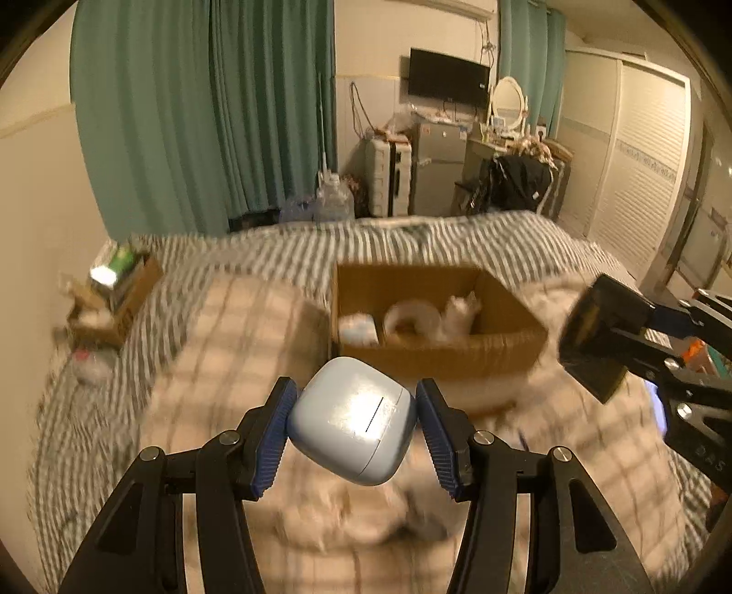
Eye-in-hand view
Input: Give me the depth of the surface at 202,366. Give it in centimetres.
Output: Around 27.9 cm.
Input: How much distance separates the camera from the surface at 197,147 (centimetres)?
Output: Around 133.1 cm.
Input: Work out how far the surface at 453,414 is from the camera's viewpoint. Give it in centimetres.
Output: Around 8.5 cm.
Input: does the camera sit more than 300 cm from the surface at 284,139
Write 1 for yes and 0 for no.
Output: 0
